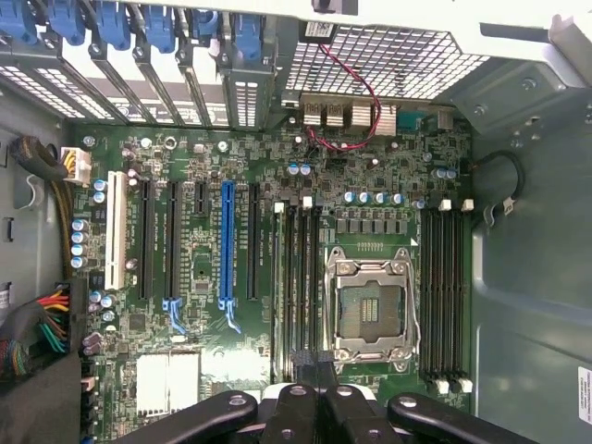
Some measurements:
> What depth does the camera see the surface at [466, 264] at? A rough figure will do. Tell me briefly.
Its depth is about 31 cm.
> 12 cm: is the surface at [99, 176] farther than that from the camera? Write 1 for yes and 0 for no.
1
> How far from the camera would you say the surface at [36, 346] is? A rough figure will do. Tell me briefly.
About 23 cm from the camera.
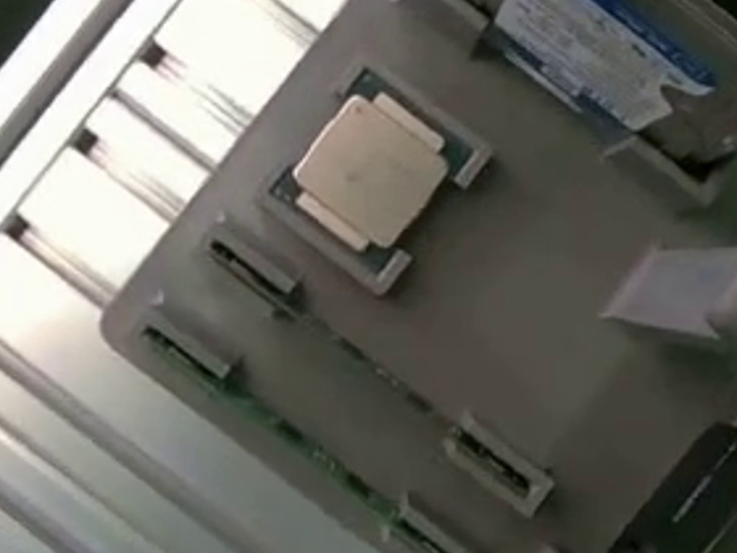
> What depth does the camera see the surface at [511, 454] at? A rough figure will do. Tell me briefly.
Its depth is about 35 cm.
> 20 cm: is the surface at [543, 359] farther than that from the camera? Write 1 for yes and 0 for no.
1
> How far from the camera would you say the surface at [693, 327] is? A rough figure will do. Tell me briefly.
About 28 cm from the camera.
